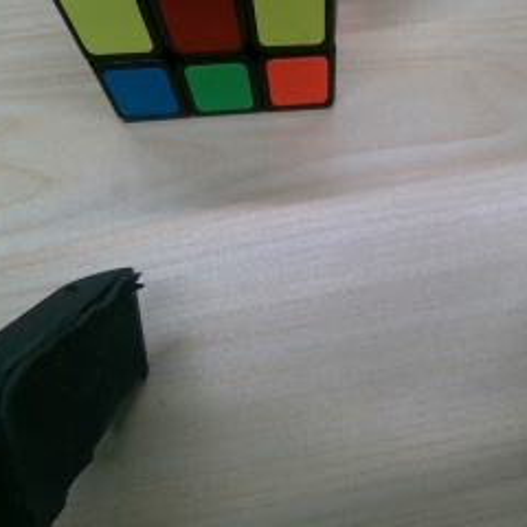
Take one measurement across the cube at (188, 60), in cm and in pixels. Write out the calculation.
Physical size ≈ 5.5 cm
Edge pixels: (88, 60), (334, 60)
Apparent size = 334 - 88 = 246 px
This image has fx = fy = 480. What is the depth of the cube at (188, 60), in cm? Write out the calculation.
Distance = focal length * physical size / apparent size = 480 * 5.5 / 246 = 10.7 cm
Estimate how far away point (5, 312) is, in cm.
10.2
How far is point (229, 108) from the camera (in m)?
0.12
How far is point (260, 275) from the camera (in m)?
0.11
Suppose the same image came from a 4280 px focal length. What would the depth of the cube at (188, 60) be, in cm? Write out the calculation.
Distance = focal length * physical size / apparent size = 4280 * 5.5 / 246 = 95.7 cm
